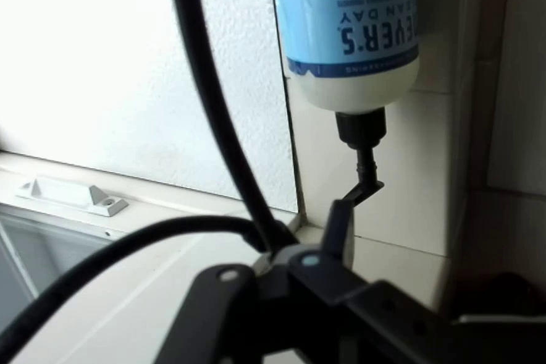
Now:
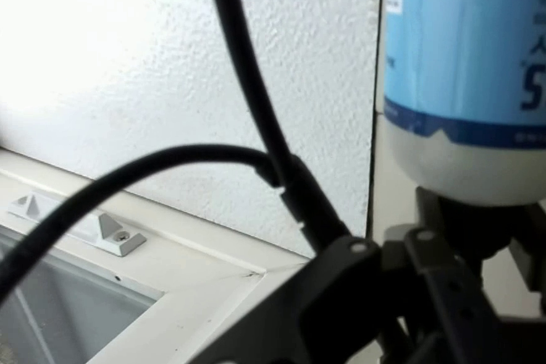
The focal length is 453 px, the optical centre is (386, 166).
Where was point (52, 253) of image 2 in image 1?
[51, 222]
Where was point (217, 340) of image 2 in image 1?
on the gripper
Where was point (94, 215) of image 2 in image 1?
[86, 188]
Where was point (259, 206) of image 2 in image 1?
[214, 167]
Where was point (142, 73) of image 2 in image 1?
[114, 70]
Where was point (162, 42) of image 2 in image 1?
[126, 44]
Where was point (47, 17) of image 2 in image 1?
[36, 35]
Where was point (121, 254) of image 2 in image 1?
[109, 215]
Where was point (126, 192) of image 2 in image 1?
[111, 172]
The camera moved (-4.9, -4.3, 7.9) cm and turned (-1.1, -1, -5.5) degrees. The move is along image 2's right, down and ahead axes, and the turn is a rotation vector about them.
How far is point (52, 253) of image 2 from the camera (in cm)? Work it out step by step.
Match in image 1: (51, 222)
Lens distortion: small
With the camera's turn undone = (51, 222) rotated by (1.1, 1, 5.5) degrees = (60, 181)
Shift in y = 181 − 253 = -72 px
Pixels from centre = 181 − 166 = 15 px
Depth = (focal length × move down − pixels from centre × move ahead) / shift = (453 × (-4.3) − 15 × 7.9) / (-72) = (-1947.9 − 118.5) / (-72) = -2066.4 / (-72) = 28.7 cm
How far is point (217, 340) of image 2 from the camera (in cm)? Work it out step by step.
Match in image 1: it moves with the camera, so can't triangulate
Depth by eye ≈ 8.8 cm
